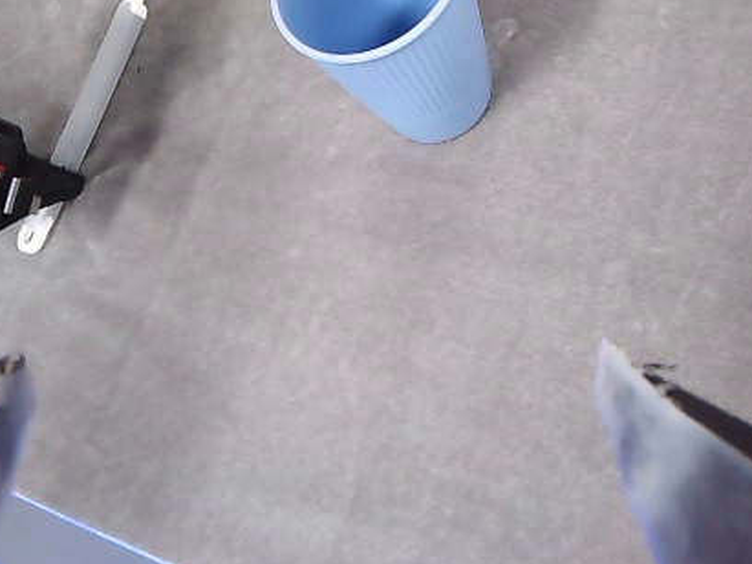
- From the camera's view, which of left or right makes the statement 'the cup @ (386, 11) lies to the ___ of the brush @ (108, 85)' untrue?
- left
- If I'm looking into the lens and want the cup @ (386, 11) moved next to the brush @ (108, 85), do I move it to my left or right?
- right
